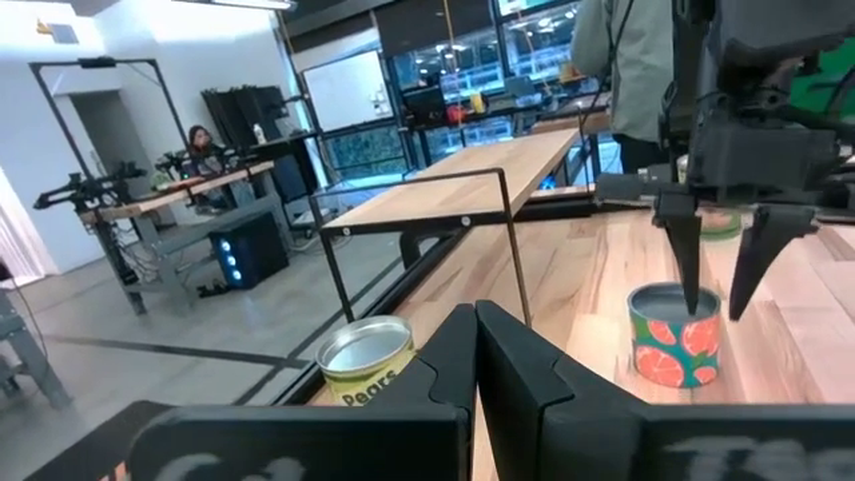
[request] In gripper coordinates, how is the red-orange fruit label located at (675,350) offset from the fingertips, in meters? Format: JSON Use signs: + is right and up and forward.
[reply] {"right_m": 0.168, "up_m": -0.125, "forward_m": 0.174}
